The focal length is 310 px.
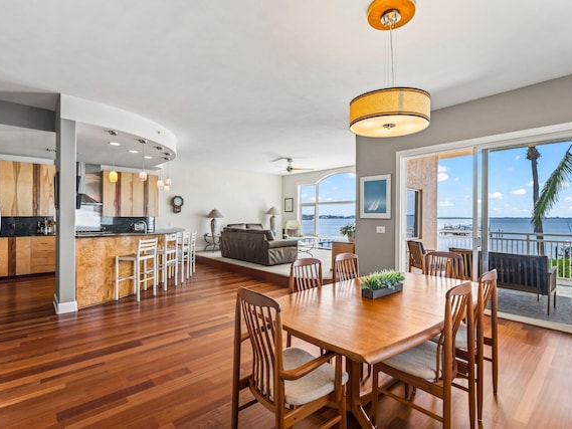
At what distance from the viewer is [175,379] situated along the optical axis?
2362 mm

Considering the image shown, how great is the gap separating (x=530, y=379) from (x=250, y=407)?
210 cm

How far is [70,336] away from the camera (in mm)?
3196

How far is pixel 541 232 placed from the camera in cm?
342

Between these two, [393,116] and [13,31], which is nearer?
[393,116]

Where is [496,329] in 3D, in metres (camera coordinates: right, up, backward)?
(1.43, -0.78, -2.05)

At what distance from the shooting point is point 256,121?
15.6ft

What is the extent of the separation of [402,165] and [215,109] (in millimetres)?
2753

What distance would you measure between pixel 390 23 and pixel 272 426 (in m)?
2.73

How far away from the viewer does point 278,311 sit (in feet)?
4.29

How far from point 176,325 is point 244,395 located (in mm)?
1630

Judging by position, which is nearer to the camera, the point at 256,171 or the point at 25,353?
the point at 25,353

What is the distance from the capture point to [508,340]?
2.99m

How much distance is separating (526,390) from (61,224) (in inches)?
192

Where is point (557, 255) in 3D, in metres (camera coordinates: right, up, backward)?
(3.07, -0.46, -3.38)

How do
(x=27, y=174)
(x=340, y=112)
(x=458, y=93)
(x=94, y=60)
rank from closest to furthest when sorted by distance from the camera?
(x=94, y=60) → (x=458, y=93) → (x=340, y=112) → (x=27, y=174)

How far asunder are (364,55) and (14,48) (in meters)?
3.08

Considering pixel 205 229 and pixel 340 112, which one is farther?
pixel 205 229

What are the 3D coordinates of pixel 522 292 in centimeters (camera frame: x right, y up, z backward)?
(312, -103, -395)

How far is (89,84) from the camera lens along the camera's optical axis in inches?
137

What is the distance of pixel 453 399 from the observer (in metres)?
2.06

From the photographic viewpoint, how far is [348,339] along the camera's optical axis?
1.41m

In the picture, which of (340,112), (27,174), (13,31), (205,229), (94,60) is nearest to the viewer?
(13,31)
